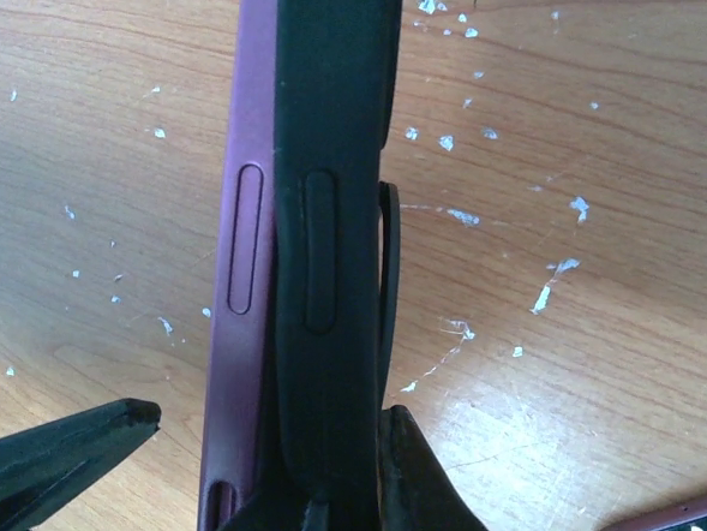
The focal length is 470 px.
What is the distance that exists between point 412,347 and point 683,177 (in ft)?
0.315

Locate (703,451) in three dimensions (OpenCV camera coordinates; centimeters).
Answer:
(10.0, 5.3, 13.3)

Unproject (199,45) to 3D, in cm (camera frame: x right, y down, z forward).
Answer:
(-6.2, -8.9, 18.8)

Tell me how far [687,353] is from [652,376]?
0.011 metres

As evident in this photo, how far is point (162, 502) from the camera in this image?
0.232 metres

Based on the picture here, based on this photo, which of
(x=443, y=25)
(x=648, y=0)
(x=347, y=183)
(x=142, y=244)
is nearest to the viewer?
(x=347, y=183)

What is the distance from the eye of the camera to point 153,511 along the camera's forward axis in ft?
0.775

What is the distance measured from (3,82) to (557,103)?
0.882 feet

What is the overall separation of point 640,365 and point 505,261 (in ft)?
0.161

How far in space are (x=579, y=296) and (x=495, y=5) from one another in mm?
92

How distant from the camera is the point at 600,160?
135 millimetres

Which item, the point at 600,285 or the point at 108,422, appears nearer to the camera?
the point at 108,422

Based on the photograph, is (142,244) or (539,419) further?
(142,244)

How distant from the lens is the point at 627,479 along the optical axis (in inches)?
5.60

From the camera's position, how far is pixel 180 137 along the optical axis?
0.198m

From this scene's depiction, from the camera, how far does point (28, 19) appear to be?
22.8 cm

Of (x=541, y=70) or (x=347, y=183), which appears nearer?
(x=347, y=183)

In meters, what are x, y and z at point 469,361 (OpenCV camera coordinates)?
(0.039, 0.032, 0.158)

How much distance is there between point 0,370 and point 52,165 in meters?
0.135

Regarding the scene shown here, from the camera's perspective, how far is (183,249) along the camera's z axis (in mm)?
205

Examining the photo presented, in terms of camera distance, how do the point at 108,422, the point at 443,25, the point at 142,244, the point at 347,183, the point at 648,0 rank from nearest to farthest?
the point at 347,183 < the point at 108,422 < the point at 648,0 < the point at 443,25 < the point at 142,244

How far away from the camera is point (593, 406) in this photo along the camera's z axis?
144 mm

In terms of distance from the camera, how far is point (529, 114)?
141 millimetres
